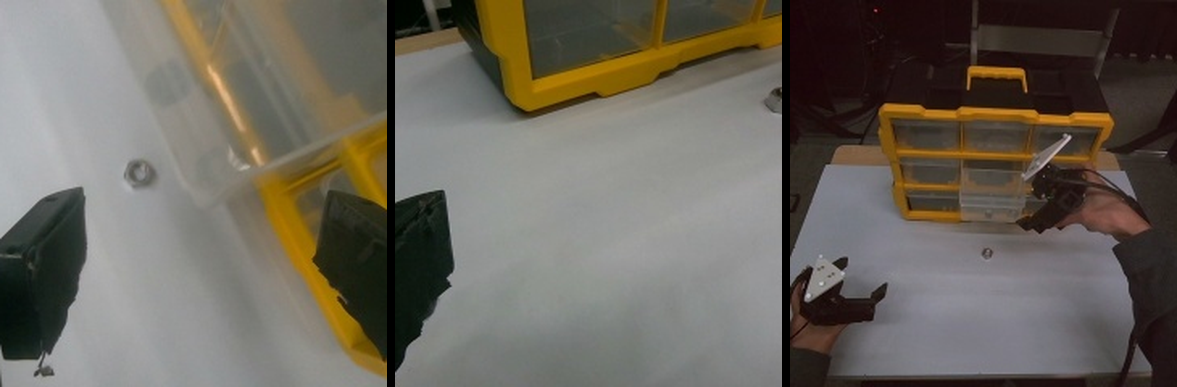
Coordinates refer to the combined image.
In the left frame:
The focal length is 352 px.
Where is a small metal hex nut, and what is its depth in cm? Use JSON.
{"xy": [139, 173], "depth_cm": 28.8}
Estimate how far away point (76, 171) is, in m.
0.285
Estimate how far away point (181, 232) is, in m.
0.281
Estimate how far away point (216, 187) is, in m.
0.290
